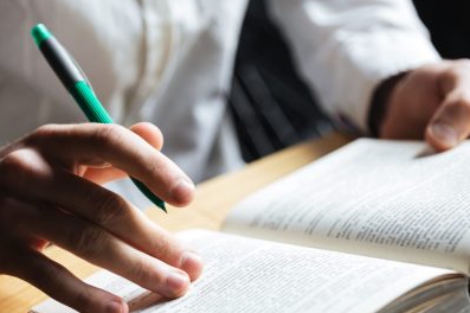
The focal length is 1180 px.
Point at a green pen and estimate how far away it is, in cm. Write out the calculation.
Location: (79, 89)
Edges: (37, 25), (162, 210)
Apparent span = sqrt((162 - 37)^2 + (210 - 25)^2) = 223 px
True span: about 12.3 cm
Depth = focal length * true span / apparent span = 1180 * 12.3 / 223 = 65.1 cm
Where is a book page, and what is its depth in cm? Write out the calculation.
Location: (250, 308)
Edges: (37, 312), (452, 273)
Apparent span = sqrt((452 - 37)^2 + (312 - 273)^2) = 417 px
True span: about 19.5 cm
Depth = focal length * true span / apparent span = 1180 * 19.5 / 417 = 55.2 cm
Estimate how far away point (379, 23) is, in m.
0.888
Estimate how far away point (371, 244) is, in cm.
61.3
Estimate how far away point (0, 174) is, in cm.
62.7
